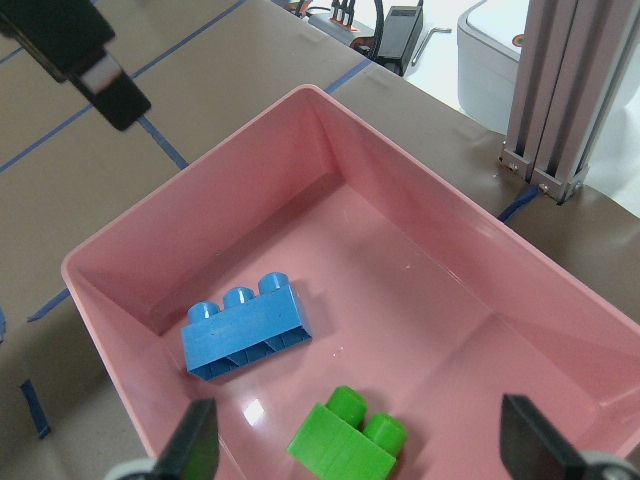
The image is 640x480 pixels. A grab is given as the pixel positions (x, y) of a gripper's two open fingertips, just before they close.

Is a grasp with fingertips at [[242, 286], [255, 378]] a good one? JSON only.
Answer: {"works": true}

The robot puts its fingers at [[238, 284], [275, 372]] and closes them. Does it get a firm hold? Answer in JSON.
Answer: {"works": true}

